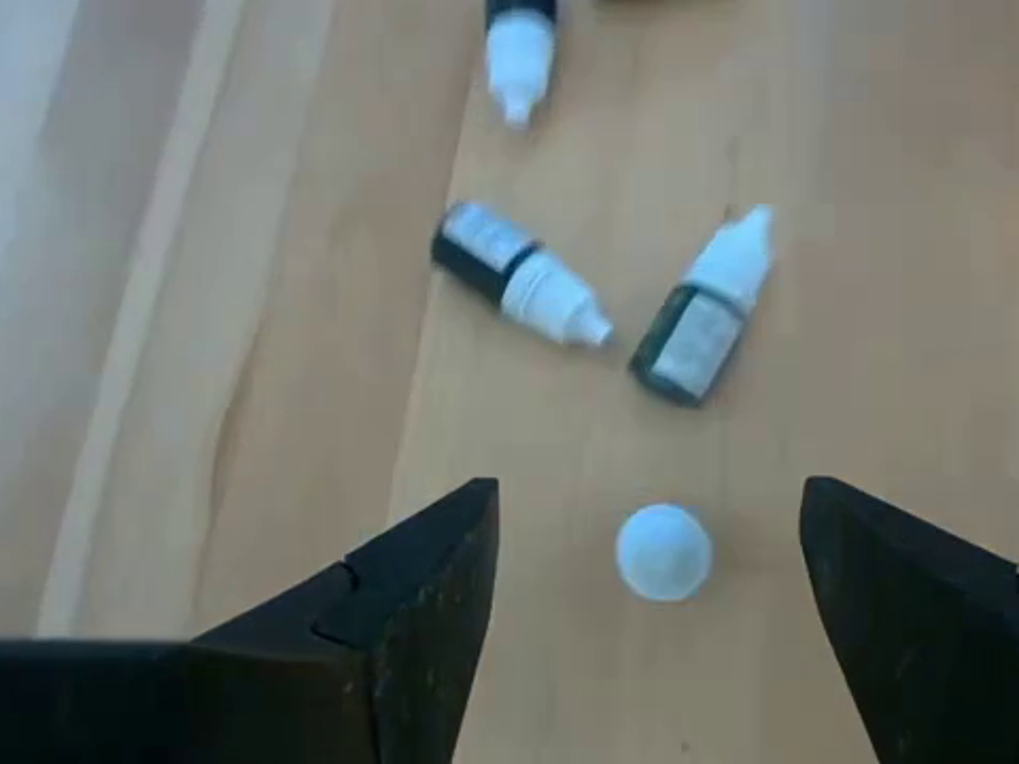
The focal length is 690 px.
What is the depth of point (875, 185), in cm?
16.5
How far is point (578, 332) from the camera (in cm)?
15.8
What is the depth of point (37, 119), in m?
0.213
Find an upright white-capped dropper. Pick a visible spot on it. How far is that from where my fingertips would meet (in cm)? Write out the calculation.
Where the fingertips would meet: at (632, 510), depth ≈ 11.0 cm
Upright white-capped dropper: at (667, 552), depth ≈ 11.6 cm
Ahead = object depth − fingertip depth = 11.6 − 11.0 = 0.6 cm
Right of the fingertips ≈ 0.6 cm
Down from the fingertips ≈ 0.8 cm
Total distance = √(ahead² + right² + down²) = √(0.6² + 0.6² + 0.8²) = 1.2 cm
